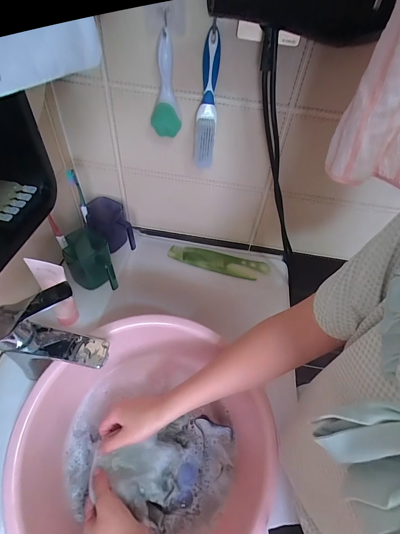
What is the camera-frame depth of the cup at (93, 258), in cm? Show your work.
Edges: (80, 227), (96, 289)
Physical size across the line of sight ≈ 12.5 cm
Size in pixels = √((96 - 80)² + (289 - 227)²) = 64 px
Focal length ≈ 280 px
Distance from the camera = focal length · physical size / size in pixels = 280 · 12.5 / 64 = 54.7 cm
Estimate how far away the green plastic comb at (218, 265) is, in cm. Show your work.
Edges: (168, 251), (267, 273)
Physical size across the line of sight ≈ 24.4 cm
Size in pixels = √((267 - 168)² + (273 - 251)²) = 101 px
Distance from the camera = focal length · physical size / size in pixels = 280 · 24.4 / 101 = 67.6 cm
